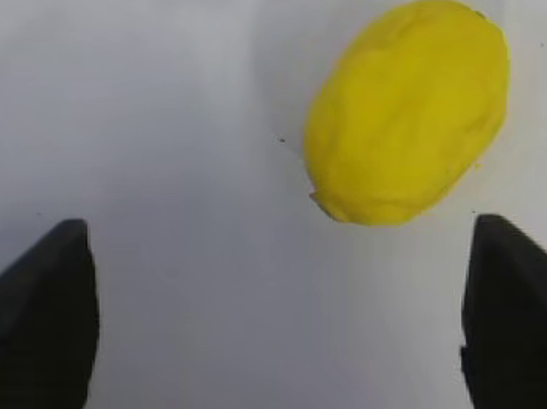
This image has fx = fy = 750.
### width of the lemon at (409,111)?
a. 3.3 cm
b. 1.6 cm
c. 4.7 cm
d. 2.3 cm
c. 4.7 cm

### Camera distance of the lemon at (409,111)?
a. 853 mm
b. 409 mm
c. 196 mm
c. 196 mm

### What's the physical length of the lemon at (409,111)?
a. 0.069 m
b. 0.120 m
a. 0.069 m

